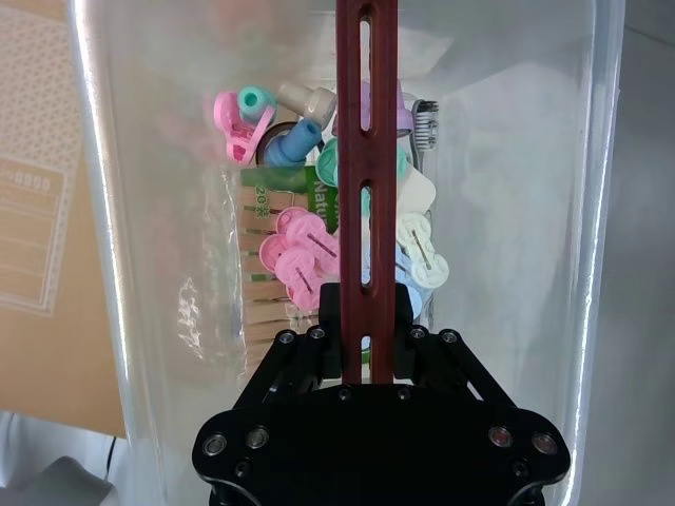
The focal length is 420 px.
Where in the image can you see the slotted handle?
(368,158)

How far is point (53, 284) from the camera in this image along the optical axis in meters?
0.478

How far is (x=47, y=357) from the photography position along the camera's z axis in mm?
493

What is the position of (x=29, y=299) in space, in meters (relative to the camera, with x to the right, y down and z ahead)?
(-0.360, 0.054, 0.481)

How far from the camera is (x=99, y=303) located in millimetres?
483

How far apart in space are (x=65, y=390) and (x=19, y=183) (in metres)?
0.250

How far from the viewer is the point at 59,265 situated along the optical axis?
47.5cm

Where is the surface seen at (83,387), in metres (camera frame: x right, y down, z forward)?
(-0.306, 0.163, 0.499)

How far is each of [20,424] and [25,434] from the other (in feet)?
0.060

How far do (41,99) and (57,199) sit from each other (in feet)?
0.355

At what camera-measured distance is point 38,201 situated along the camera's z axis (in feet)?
1.519

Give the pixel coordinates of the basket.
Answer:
(127, 264)

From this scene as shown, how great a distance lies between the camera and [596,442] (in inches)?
41.96

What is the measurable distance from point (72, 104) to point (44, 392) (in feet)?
1.124

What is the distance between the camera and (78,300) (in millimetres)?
482

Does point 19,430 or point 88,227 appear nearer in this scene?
point 88,227

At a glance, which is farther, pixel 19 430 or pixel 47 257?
pixel 19 430

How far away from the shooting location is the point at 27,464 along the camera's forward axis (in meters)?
0.637
